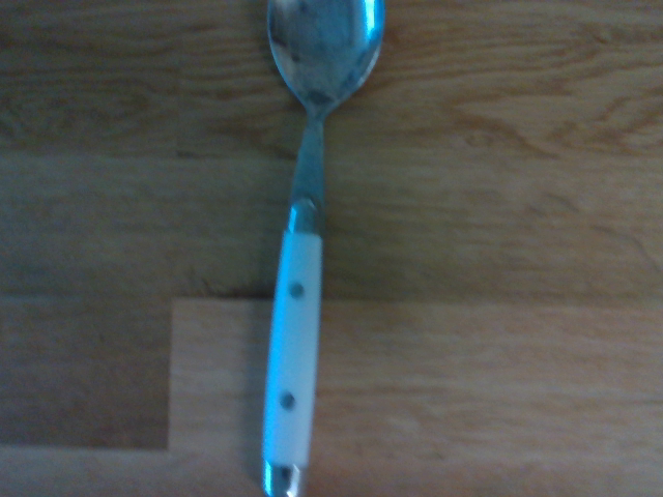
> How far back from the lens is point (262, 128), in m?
0.239 m
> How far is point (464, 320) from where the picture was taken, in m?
0.224 m
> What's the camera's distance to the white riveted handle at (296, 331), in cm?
20.7 cm
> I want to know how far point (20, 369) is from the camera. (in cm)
23.1 cm
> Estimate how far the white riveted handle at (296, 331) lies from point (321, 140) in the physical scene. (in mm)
72 mm
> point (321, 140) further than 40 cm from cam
no
